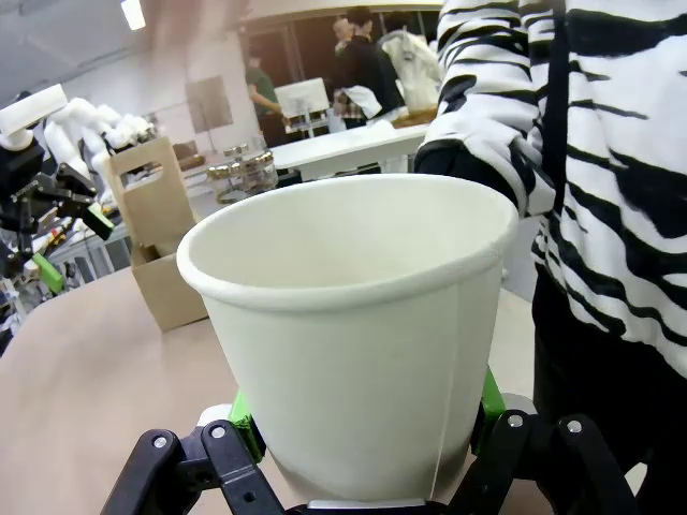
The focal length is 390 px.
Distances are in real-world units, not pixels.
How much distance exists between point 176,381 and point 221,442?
0.307 m

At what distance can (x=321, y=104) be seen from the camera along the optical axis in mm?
4654

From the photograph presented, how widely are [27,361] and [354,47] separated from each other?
2.812 meters

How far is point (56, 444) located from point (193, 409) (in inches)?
6.52

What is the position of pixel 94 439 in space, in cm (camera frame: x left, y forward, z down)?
(23.5, 29.3, 16.4)

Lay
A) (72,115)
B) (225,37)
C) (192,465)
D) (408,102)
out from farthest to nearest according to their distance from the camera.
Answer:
(225,37), (408,102), (72,115), (192,465)

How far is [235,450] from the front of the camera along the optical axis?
0.294 feet

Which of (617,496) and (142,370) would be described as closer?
(617,496)

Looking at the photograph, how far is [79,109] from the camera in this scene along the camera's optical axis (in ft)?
5.284

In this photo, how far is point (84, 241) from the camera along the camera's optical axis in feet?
5.536

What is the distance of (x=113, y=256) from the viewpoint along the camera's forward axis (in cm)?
194.3

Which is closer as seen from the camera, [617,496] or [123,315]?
[617,496]

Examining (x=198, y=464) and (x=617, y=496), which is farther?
(x=198, y=464)

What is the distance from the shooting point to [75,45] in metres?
3.306

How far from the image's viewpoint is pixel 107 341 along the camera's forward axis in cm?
46.0

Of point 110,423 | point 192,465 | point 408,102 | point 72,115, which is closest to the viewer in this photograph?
point 192,465

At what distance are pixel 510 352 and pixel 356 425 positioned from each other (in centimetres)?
164.3

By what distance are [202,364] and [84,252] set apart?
179.6cm

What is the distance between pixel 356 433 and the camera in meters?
0.081

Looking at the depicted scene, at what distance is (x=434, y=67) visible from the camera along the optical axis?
279.1 cm

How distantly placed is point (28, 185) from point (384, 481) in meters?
0.408

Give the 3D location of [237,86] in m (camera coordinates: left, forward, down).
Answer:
(1.314, 4.408, -2.254)

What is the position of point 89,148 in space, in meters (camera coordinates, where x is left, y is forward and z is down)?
(1.708, 2.164, -0.799)
